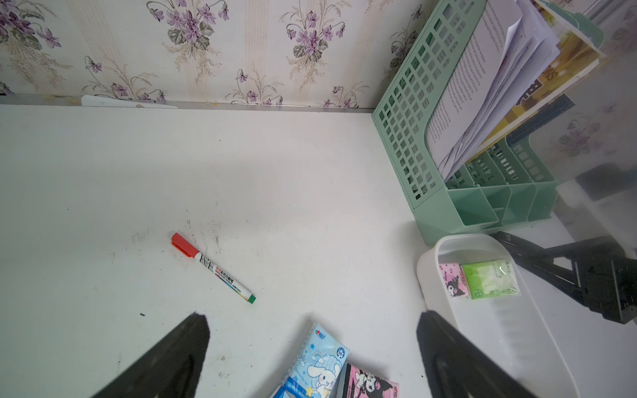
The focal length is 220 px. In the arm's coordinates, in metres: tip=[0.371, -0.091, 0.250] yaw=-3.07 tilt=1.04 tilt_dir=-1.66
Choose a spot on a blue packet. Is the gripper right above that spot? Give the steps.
Blue packet: pixel (310, 379)
Spot straight below the gripper: (266, 335)
Offset right in the picture: about 0.054 m
Offset up in the picture: about -0.043 m
Picture right, in the arm's axes = (cos(yaw), sin(yaw)) = (cos(-3.07), sin(-3.07)) = (-0.997, -0.072)
Picture up, in the arm's axes = (-sin(yaw), cos(yaw)) = (0.072, -0.997)
Move = offset right * picture right + offset up * picture up = 0.054 * (-0.997, -0.072) + (-0.043) * (0.072, -0.997) = (-0.057, 0.039) m
Goal = tip + move = (0.371, -0.091) + (-0.057, 0.039) = (0.314, -0.052) m
Length of the move = sqrt((-0.057)^2 + 0.039^2) = 0.069 m
Lined up (within 0.02 m)? 0.069 >= 0.02, so no
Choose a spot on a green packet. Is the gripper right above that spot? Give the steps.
Green packet: pixel (492, 281)
Spot straight below the gripper: (266, 335)
Offset right in the picture: about 0.368 m
Offset up in the picture: about 0.074 m
Picture right, in the arm's axes = (cos(yaw), sin(yaw)) = (cos(-3.07), sin(-3.07)) = (-0.997, -0.072)
Picture up, in the arm's axes = (-sin(yaw), cos(yaw)) = (0.072, -0.997)
Move = offset right * picture right + offset up * picture up = 0.368 * (-0.997, -0.072) + 0.074 * (0.072, -0.997) = (-0.362, -0.100) m
Goal = tip + move = (0.371, -0.091) + (-0.362, -0.100) = (0.009, -0.191) m
Length of the move = sqrt((-0.362)^2 + (-0.100)^2) = 0.376 m
Lined up (within 0.02 m)? 0.376 >= 0.02, so no
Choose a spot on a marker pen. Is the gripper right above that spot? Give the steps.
Marker pen: pixel (180, 242)
Spot straight below the gripper: (266, 335)
Offset right in the picture: about -0.131 m
Offset up in the picture: about 0.105 m
Picture right, in the arm's axes = (cos(yaw), sin(yaw)) = (cos(-3.07), sin(-3.07)) = (-0.997, -0.072)
Picture up, in the arm's axes = (-sin(yaw), cos(yaw)) = (0.072, -0.997)
Move = offset right * picture right + offset up * picture up = -0.131 * (-0.997, -0.072) + 0.105 * (0.072, -0.997) = (0.138, -0.095) m
Goal = tip + move = (0.371, -0.091) + (0.138, -0.095) = (0.509, -0.186) m
Length of the move = sqrt(0.138^2 + (-0.095)^2) = 0.168 m
Lined up (within 0.02 m)? 0.168 >= 0.02, so no
